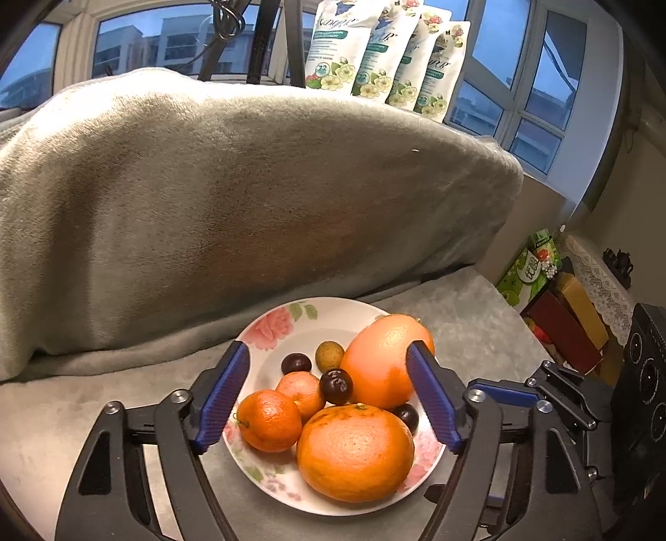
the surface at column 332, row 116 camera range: 0.131 metres
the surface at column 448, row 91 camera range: 0.313 metres
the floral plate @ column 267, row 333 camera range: 0.197 metres
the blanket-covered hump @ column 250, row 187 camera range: 0.131 metres
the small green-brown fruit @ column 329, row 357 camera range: 0.195 metres
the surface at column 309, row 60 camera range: 0.258 metres
